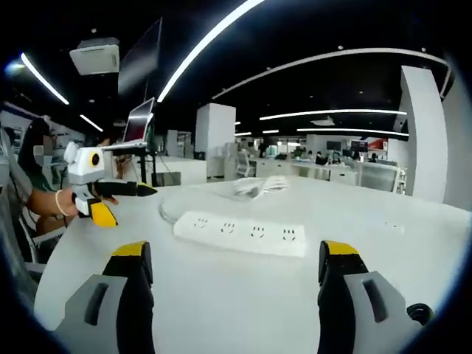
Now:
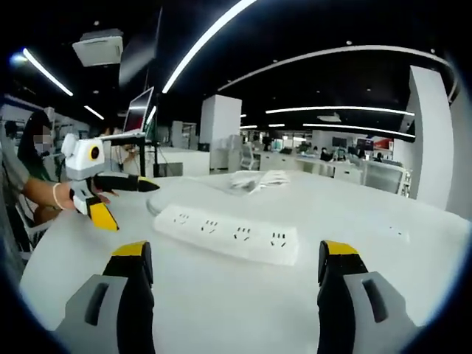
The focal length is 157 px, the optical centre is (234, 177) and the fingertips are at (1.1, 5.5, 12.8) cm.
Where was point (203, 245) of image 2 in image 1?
[214, 247]
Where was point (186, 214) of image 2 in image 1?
[203, 219]
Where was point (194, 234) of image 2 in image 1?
[210, 238]
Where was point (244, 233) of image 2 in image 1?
[252, 235]
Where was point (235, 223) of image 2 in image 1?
[244, 226]
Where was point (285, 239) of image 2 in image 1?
[294, 234]
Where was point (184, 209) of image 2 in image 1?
[199, 215]
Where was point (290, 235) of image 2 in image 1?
[298, 232]
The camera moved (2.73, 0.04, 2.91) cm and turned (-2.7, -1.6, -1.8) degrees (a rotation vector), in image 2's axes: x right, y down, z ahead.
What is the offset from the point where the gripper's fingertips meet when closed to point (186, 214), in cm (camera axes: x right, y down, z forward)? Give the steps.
Match in image 1: (203, 219)
Lens distortion: too large to triangulate
Depth by eye ≈ 22.1 cm
Right of the camera ≈ -7.2 cm
Down from the camera ≈ 5.5 cm
From the fingertips = (right, down, depth) - fingertips = (-7.2, 5.5, 22.1) - (1.1, 5.5, 12.8) = (-8.3, 0.0, 9.3) cm
Would closing now pinch that exact spot? no
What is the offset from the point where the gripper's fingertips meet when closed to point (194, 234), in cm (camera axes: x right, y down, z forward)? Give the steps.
Match in image 1: (210, 238)
Lens distortion: too large to triangulate
Depth by eye ≈ 19.7 cm
Right of the camera ≈ -5.4 cm
Down from the camera ≈ 7.8 cm
From the fingertips = (right, down, depth) - fingertips = (-5.4, 7.8, 19.7) - (1.1, 5.5, 12.8) = (-6.5, 2.3, 6.9) cm
Would closing now pinch that exact spot? no
